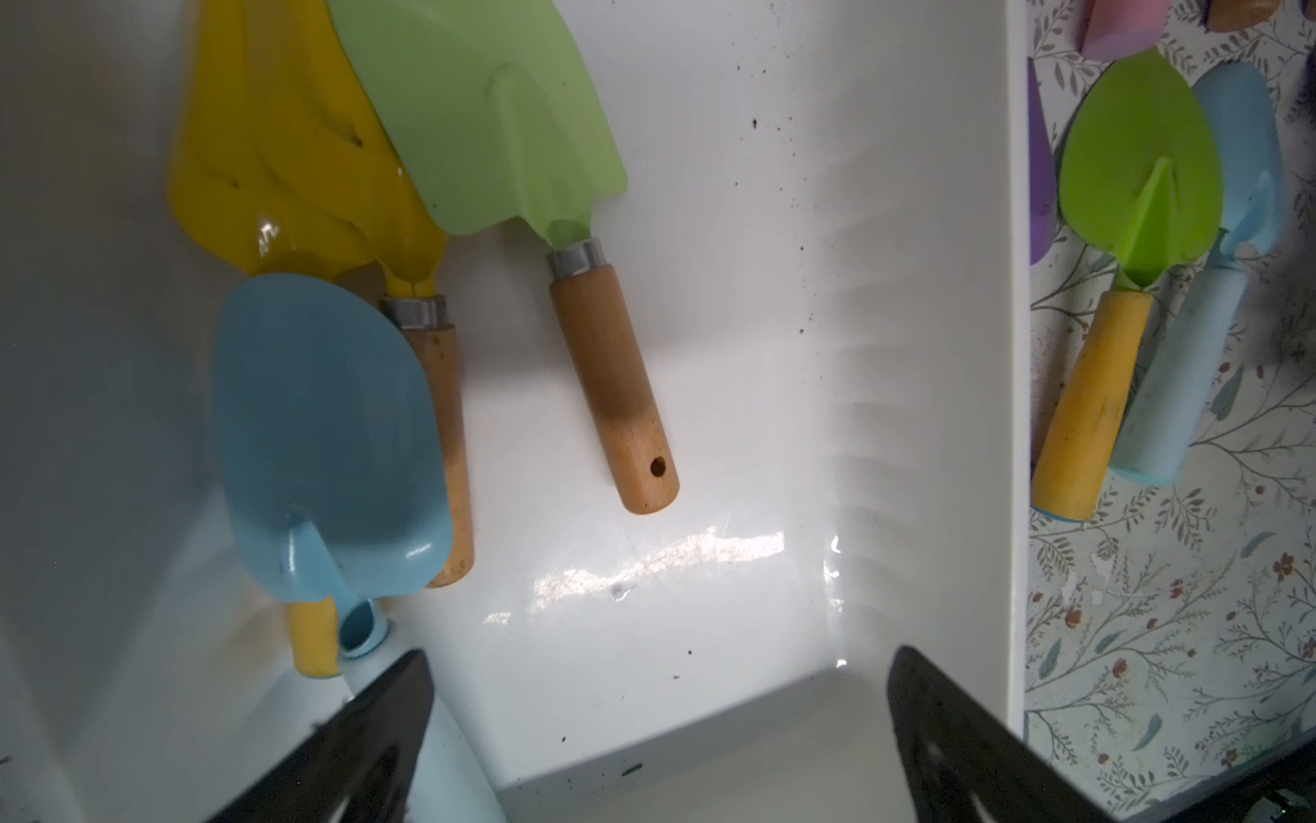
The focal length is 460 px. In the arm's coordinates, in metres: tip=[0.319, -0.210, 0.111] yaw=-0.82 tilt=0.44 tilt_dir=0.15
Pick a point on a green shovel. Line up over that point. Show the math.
Green shovel: pixel (606, 371)
Spot straight below the gripper: (601, 525)
Error right in the picture ≈ -0.001 m
Error up in the picture ≈ 0.056 m
Picture right, in the arm's axes = (cos(yaw), sin(yaw)) = (cos(-0.82), sin(-0.82)) = (0.682, -0.731)
Picture up, in the arm's axes = (-sin(yaw), cos(yaw)) = (0.731, 0.682)
Move = error right * picture right + error up * picture up = -0.001 * (0.682, -0.731) + 0.056 * (0.731, 0.682) = (0.040, 0.039) m
New position = tip + move = (0.319, -0.210) + (0.040, 0.039) = (0.359, -0.171) m
Length of the move = sqrt(0.040^2 + 0.039^2) = 0.056 m
Lined up before the move (within 0.02 m)? 0.056 >= 0.02, so no
